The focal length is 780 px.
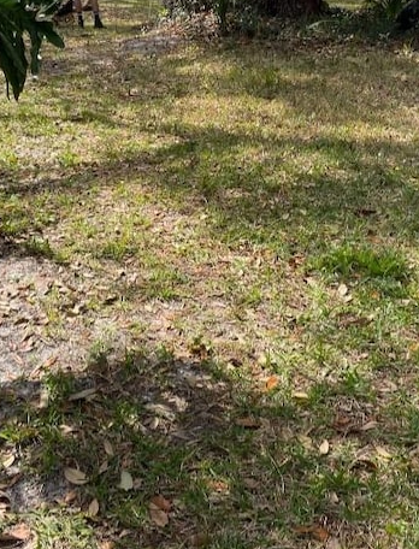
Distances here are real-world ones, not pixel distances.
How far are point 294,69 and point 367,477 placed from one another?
603 centimetres

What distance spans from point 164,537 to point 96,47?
825 cm

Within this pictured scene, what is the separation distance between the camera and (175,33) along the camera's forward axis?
10.0m

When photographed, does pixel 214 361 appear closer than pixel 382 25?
Yes

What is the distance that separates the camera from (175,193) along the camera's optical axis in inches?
193

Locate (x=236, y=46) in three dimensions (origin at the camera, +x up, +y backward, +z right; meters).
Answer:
(2.72, -9.06, 0.32)

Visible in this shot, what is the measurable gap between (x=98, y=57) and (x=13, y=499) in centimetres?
734

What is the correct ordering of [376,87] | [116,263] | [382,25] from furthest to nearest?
1. [382,25]
2. [376,87]
3. [116,263]

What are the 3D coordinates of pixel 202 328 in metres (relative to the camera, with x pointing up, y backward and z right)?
(-0.24, -3.50, -0.03)

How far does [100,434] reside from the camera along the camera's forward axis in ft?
9.46

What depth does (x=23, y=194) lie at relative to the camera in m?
4.89

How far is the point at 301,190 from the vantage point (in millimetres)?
4911

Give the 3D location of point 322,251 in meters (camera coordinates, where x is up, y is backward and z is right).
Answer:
(0.13, -4.12, 0.60)

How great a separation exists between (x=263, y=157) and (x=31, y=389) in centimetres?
294

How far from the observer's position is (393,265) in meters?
3.88

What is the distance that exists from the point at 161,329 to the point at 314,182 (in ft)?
6.51

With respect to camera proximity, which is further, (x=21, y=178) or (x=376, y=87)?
(x=376, y=87)

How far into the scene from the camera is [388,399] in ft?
9.96

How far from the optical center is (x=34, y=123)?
6351mm

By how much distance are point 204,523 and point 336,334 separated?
3.98 ft

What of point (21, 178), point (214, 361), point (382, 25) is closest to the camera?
point (214, 361)

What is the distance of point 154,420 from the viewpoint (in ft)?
9.70

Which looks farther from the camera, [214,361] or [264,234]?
[264,234]
